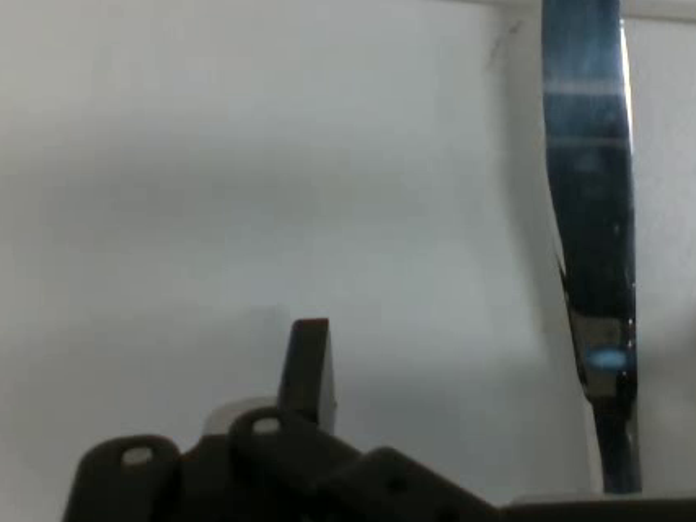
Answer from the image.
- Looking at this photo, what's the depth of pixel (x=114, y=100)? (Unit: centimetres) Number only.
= 22
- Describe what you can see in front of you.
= A plain, pale grey-white surface fills most of the view, with some soft shadows on it. A long, shiny, dark-reflecting object that looks like a knife runs down the right side. Part of your black gripper shows along the bottom.
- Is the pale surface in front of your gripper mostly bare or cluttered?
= Mostly bare
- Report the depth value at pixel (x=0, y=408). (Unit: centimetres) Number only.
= 22
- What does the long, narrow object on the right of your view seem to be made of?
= It seems to be made of shiny, polished metal.
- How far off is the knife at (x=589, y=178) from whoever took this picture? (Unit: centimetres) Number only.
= 19
